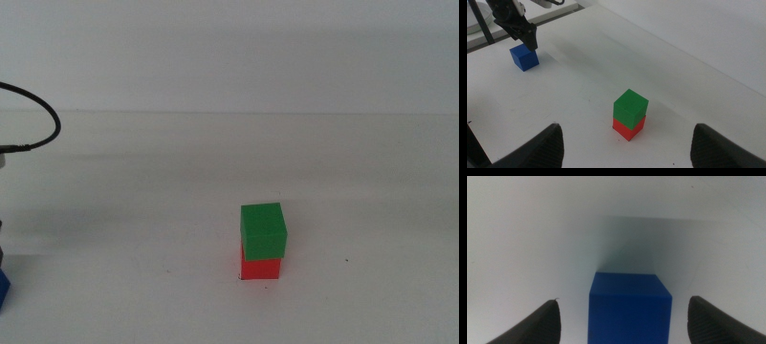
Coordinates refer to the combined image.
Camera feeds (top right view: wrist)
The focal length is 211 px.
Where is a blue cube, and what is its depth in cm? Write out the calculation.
Location: (524, 57)
Edge pixels: (519, 45), (530, 68)
Apparent span = sqrt((530 - 519)^2 + (68 - 45)^2) = 25 px
Real span ≈ 7.0 cm
Distance = focal length * real span / apparent span = 211 * 7.0 / 25 = 59.1 cm
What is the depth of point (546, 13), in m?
0.849
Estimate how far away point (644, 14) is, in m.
0.754
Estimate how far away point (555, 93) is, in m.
0.551
